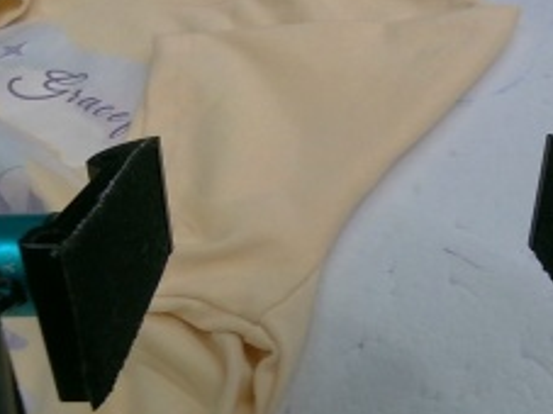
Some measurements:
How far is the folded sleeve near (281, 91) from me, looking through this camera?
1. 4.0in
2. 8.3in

2

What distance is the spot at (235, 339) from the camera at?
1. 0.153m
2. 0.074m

1

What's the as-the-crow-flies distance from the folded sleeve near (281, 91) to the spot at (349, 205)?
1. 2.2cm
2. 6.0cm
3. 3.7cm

2

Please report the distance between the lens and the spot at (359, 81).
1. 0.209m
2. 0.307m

1

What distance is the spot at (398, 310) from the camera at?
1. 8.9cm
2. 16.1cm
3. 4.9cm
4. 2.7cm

2

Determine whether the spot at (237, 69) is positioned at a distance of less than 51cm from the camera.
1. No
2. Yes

2

